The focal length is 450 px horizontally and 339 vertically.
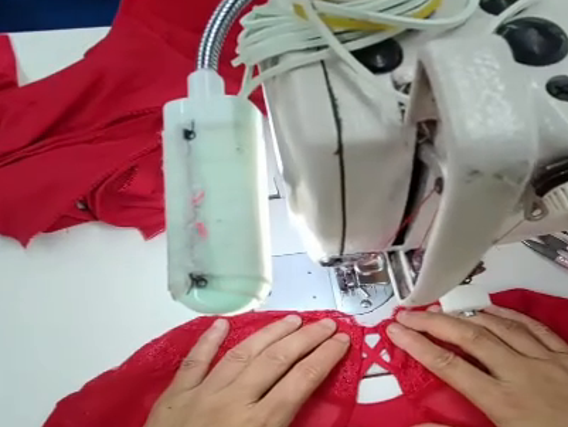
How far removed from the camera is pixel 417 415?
0.234 meters

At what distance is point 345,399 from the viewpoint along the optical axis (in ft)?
0.810

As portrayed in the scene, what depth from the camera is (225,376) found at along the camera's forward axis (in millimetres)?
240

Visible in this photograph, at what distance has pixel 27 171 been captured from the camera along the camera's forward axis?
1.086 feet

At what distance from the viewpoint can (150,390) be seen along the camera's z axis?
255 mm

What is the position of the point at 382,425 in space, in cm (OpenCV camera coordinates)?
(5.6, 16.5, 23.3)

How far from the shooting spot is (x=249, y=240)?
0.402 feet

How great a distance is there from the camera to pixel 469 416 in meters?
0.227

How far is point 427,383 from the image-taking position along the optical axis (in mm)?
245

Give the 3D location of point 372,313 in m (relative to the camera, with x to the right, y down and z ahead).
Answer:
(0.058, 0.087, 0.282)

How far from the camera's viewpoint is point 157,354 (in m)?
0.266

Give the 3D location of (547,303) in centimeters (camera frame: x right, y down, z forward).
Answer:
(17.3, 7.5, 26.3)
